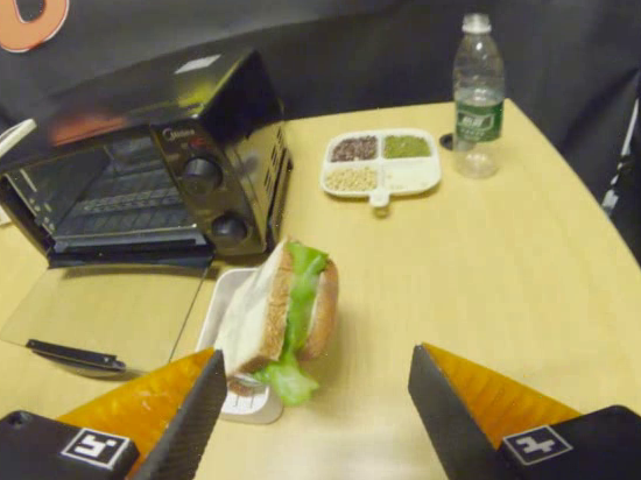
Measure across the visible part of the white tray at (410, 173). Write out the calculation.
Actual size ≈ 16.1 cm
Opposite edges: (321, 168), (439, 168)
Size in pixels = 439 − 321 = 118 px
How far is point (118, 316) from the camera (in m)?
0.383
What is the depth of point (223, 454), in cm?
23.6
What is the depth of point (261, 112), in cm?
44.2
